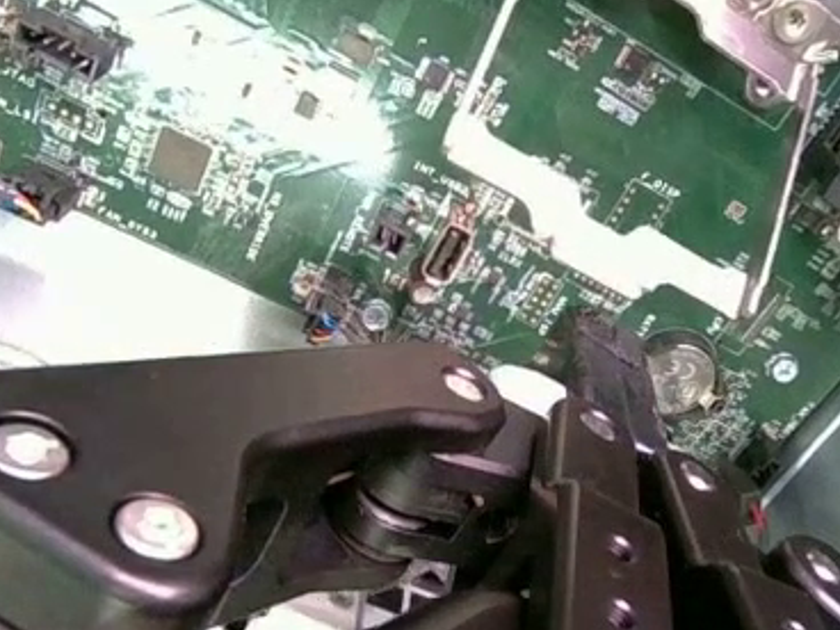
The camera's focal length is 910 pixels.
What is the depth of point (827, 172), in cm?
18.4
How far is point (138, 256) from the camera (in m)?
0.206
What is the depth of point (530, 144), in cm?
19.3
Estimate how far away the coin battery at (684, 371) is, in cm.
23.0
